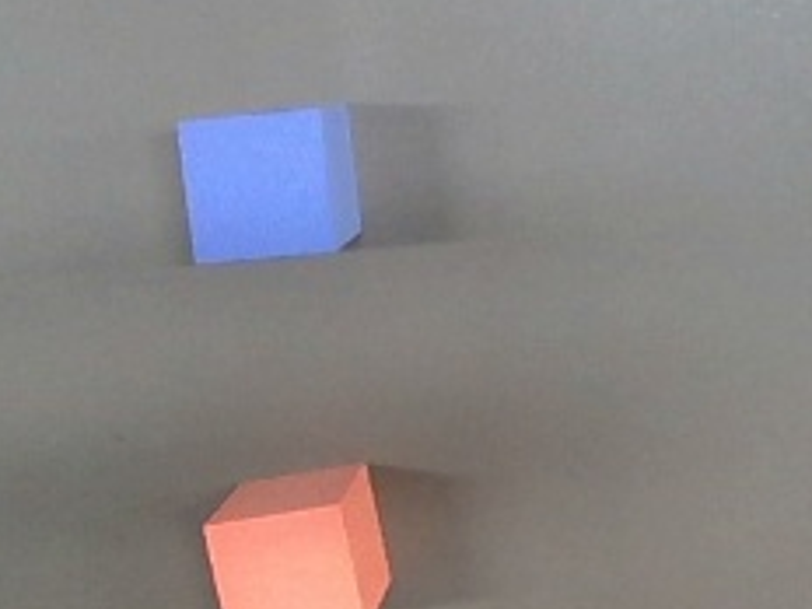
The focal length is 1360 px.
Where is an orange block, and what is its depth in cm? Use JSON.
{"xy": [295, 547], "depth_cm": 59.1}
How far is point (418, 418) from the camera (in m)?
0.642
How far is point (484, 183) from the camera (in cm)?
62.1
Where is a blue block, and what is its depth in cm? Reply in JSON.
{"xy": [264, 173], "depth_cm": 56.2}
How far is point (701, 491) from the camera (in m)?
0.644
